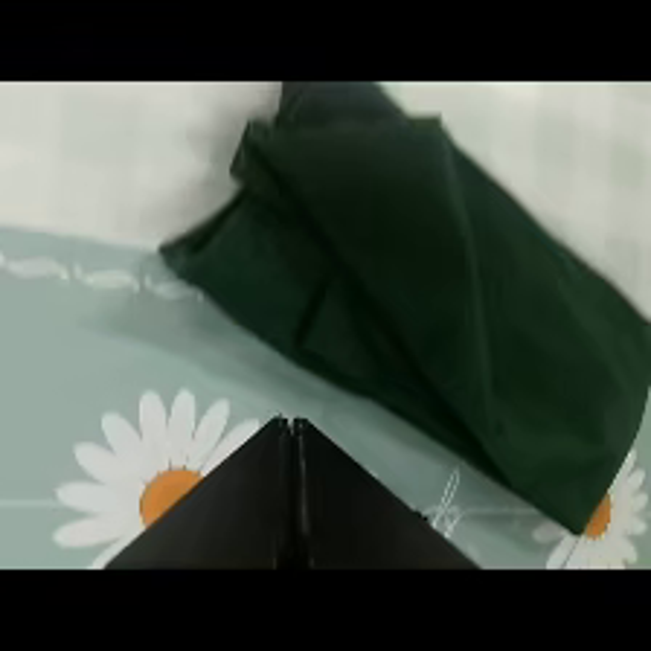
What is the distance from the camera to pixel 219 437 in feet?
1.210

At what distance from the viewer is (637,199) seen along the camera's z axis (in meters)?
0.541

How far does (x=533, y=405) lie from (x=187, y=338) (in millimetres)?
235

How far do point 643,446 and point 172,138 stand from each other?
0.412 metres

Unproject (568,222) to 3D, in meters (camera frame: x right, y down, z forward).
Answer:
(0.191, -0.083, 0.504)

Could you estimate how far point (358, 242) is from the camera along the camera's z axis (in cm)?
39.3

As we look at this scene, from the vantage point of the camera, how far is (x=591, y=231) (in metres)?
0.515

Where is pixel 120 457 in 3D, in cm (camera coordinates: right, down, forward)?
(-9.0, 5.9, 34.3)

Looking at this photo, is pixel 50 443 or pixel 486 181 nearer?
pixel 50 443

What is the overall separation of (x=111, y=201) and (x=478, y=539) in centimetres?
30.5

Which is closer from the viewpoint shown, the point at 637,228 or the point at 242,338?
the point at 242,338

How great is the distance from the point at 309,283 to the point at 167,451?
0.123 m

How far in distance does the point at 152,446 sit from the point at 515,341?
24.4cm

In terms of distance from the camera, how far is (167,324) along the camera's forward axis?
0.359 metres

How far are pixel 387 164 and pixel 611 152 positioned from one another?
237 mm

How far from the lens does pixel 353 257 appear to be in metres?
0.395

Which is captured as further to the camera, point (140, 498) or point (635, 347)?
point (635, 347)

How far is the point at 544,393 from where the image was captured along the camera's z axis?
46.4cm

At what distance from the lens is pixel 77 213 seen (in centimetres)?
34.1

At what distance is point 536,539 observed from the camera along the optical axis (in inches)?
18.68

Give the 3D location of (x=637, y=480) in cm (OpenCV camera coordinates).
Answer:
(25.3, 10.9, 52.7)
